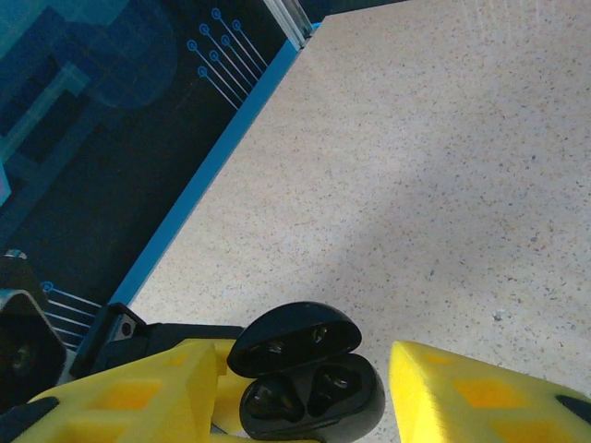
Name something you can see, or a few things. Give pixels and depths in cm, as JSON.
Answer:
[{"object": "case", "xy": [309, 392], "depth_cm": 11.6}]

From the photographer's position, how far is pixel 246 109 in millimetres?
686

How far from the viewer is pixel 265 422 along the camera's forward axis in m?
0.115

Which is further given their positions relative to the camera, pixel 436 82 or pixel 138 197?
pixel 138 197

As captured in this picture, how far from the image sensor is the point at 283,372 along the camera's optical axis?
0.124 metres

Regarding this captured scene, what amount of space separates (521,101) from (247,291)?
0.362 m

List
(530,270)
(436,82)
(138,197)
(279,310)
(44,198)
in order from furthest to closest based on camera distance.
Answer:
(138,197)
(44,198)
(436,82)
(530,270)
(279,310)

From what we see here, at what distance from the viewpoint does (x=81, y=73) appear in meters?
0.512

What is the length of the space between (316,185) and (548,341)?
0.293 metres

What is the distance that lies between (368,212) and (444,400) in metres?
0.344

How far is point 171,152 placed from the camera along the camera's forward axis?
2.076 feet

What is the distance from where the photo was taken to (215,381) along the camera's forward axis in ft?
0.306

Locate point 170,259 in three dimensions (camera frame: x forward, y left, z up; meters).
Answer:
(0.558, 0.196, -0.053)

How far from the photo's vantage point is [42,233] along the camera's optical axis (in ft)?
1.730

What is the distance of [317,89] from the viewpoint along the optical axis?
0.572 meters

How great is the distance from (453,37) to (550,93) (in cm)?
16.7

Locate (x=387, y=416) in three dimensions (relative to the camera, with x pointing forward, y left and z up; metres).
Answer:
(0.289, -0.073, -0.154)

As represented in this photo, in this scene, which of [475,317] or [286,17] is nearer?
[475,317]
